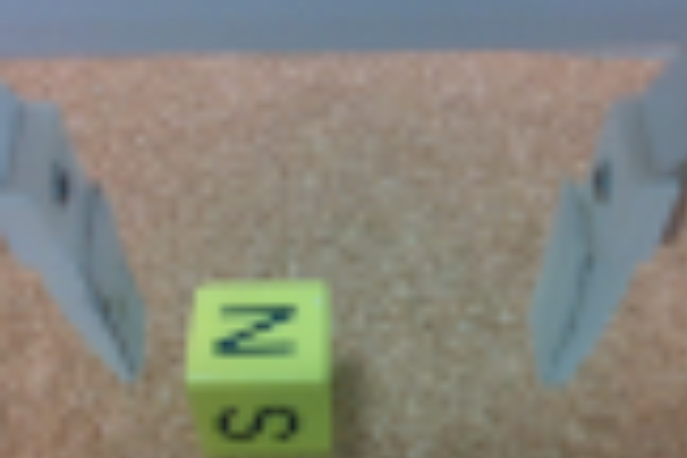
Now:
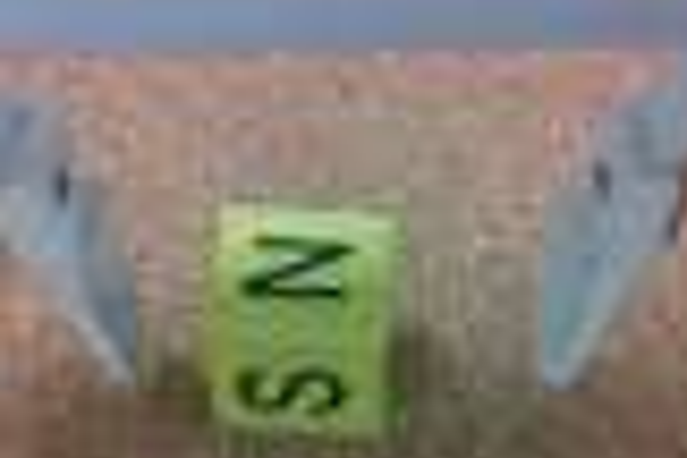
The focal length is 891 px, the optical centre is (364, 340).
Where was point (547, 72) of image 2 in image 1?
[455, 137]
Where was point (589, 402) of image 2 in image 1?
[495, 412]
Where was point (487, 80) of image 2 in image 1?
[406, 148]
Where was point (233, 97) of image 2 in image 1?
[195, 178]
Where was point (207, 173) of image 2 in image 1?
[179, 246]
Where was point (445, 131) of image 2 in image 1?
[373, 195]
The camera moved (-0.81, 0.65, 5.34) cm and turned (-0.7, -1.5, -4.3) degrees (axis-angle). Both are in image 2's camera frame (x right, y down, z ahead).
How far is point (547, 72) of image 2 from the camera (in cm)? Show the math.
Match in image 1: (455, 137)
Lens distortion: small
Without the rotation = (455, 137) rotated by (0.7, 1.5, 4.3) degrees = (494, 133)
Shift in y = 133 - 72 = 61 px
Pixels from centre = 133 - 340 = -207 px
Depth = (focal length · move down - pixels from centre · move ahead) / shift = (891 · 0.65 - (-207) · 5.34) / 61 = (579.15 - (-1105.38)) / 61 = 1684.53 / 61 = 27.6 cm
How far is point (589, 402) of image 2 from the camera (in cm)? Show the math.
Match in image 1: (495, 412)
Lens distortion: small
Without the rotation = (495, 412) rotated by (0.7, 1.5, 4.3) degrees = (513, 412)
Shift in x = 513 - 589 = -76 px
Pixels from centre = 513 - 364 = 149 px
Depth = (focal length · move right - pixels from centre · move ahead) / shift = (891 · (-0.81) - 149 · 5.34) / (-76) = (-721.71 - 795.66) / (-76) = -1517.37 / (-76) = 20.0 cm
